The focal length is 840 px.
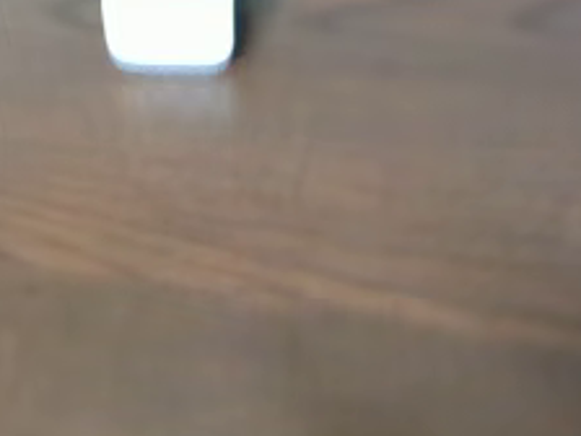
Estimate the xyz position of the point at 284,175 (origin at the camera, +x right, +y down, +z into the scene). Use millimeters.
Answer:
(-6, -25, 524)

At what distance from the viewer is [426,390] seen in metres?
0.427

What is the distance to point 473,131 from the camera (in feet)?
1.787

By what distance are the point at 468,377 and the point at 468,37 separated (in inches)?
10.21

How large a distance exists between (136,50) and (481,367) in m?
0.311

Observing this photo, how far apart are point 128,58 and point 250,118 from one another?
104mm

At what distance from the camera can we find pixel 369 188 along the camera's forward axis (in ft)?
1.692

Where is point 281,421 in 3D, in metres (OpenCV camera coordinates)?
(-0.005, 0.098, 0.414)

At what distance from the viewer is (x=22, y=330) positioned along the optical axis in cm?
44.7

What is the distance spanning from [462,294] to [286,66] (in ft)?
0.689

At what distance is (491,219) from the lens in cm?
49.8

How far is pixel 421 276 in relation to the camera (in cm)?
47.2

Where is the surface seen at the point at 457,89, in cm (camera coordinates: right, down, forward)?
(9.8, -7.9, 57.0)

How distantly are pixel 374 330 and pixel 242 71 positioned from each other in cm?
22.3

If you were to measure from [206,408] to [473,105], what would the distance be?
0.855ft

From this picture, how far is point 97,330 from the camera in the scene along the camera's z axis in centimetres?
44.8

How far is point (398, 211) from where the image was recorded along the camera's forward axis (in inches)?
19.80

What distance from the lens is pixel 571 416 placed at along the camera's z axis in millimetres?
419
